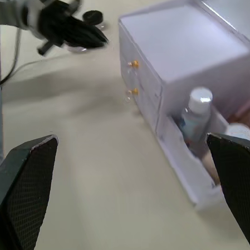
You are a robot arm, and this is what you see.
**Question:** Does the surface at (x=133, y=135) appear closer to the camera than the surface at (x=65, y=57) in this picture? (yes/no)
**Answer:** yes

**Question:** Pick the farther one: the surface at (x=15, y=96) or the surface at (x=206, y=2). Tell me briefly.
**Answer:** That would be the surface at (x=15, y=96).

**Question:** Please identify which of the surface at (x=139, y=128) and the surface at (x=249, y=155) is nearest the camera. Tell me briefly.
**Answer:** The surface at (x=249, y=155) is nearer.

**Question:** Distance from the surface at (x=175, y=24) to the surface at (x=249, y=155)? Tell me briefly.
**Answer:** About 28.9 centimetres apart.

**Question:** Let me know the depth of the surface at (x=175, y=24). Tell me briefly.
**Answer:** Somewhere near 31.6 centimetres.

